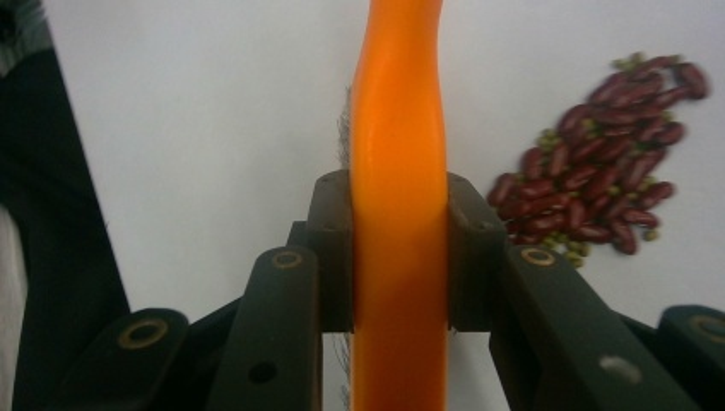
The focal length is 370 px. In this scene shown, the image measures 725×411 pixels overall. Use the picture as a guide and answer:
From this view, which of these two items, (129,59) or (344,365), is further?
(129,59)

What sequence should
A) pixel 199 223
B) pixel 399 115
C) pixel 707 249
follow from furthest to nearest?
pixel 199 223 → pixel 707 249 → pixel 399 115

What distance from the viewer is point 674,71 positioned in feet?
0.491

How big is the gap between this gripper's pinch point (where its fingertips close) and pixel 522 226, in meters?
0.075

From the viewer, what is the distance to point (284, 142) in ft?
0.614

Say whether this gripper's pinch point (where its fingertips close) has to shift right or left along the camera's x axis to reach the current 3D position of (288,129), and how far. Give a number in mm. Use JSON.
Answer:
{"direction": "left", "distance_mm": 46}

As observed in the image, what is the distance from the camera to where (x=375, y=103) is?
72 mm

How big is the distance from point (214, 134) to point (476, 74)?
0.135m

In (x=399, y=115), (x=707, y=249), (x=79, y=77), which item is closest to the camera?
(x=399, y=115)

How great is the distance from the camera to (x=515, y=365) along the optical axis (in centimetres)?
6.8

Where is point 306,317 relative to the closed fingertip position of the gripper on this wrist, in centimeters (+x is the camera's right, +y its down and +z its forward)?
(-1.7, 1.1, -5.5)

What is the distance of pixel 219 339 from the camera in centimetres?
6.6

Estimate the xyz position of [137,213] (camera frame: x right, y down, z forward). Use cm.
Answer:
(-12.3, 0.4, 20.3)

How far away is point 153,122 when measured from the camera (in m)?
0.206

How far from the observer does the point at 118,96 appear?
212 mm

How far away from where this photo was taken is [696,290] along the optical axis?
14.3 centimetres

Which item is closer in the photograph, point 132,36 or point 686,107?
point 686,107

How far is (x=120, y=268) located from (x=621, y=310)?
24.3 centimetres

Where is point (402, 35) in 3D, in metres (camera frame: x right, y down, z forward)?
(0.008, -0.032, 0.070)

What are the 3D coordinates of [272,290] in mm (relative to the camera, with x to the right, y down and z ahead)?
(-15, 15, 64)

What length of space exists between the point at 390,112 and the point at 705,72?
156 mm

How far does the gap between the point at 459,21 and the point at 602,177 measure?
3.69 inches

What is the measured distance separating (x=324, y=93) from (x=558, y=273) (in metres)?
0.146

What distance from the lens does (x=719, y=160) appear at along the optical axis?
0.475 feet

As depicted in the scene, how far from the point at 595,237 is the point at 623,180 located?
0.083 feet

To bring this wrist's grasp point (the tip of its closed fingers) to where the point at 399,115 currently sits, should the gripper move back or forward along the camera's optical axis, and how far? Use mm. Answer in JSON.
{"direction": "back", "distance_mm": 40}

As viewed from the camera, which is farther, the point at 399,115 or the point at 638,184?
the point at 638,184
